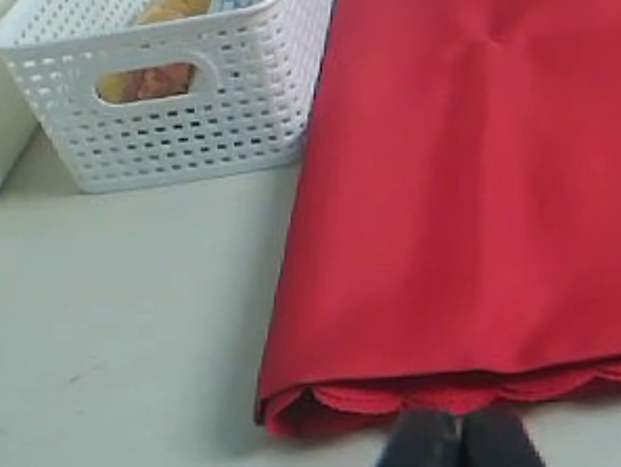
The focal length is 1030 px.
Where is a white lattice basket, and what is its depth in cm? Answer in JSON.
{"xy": [262, 107], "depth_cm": 50.5}
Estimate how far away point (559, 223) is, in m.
0.42
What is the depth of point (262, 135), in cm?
51.5
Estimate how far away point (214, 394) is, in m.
0.40
